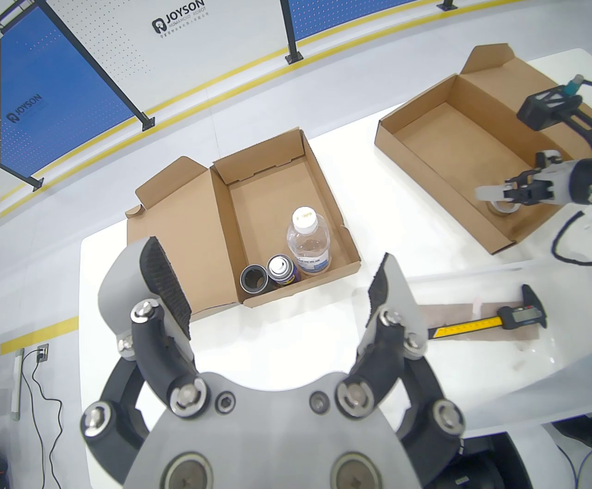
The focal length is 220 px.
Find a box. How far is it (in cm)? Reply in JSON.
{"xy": [459, 138], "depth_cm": 45.2}
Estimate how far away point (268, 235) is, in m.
0.48
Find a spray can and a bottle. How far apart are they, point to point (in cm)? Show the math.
Spray can: pixel (282, 270), depth ≈ 34.0 cm
Bottle: pixel (309, 240), depth ≈ 29.2 cm
Difference across the image ≈ 5.7 cm
Depth difference = 34.0 - 29.2 = 4.8 cm
Distance = √(difference across the image² + depth difference²) = √(5.7² + 4.8²) = 7.5 cm
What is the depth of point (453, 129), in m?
0.46
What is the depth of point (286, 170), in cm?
51.8
